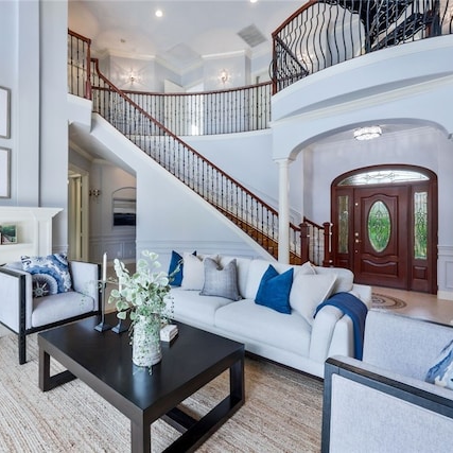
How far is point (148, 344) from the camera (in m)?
1.638
